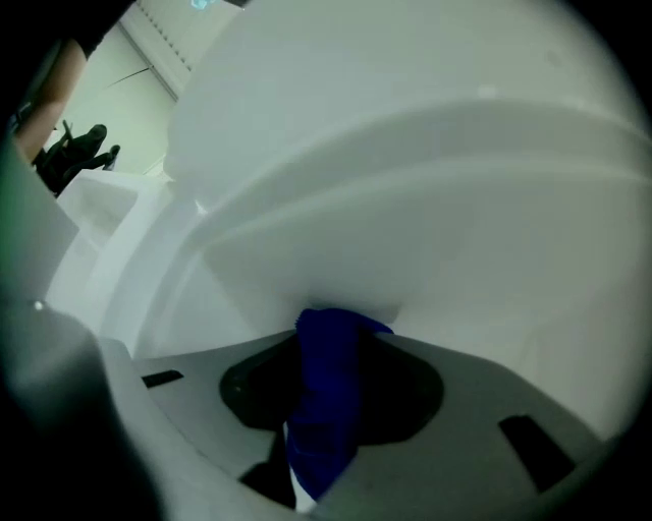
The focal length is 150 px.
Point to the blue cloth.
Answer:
[323,427]

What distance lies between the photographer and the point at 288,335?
3.48 inches

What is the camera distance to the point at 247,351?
2.47 inches

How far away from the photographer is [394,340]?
0.078m
